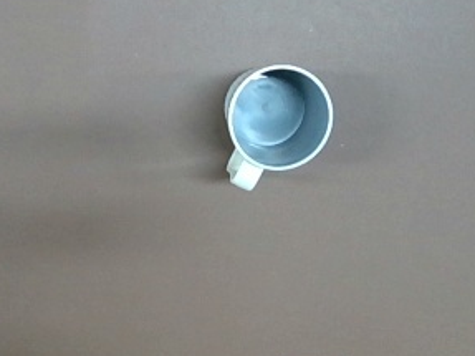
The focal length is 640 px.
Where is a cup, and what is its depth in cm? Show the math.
Location: (277, 105)
Edge pixels: (277, 65), (280, 169)
Size in pixels = sqrt((280 - 277)**2 + (169 - 65)**2) = 104 px
Physical size ~ 9.4 cm
Depth = focal length * physical size / size in pixels = 640 * 9.4 / 104 = 57.8 cm
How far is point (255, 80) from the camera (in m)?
0.593
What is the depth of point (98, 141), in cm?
61.1
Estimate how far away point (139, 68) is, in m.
0.600
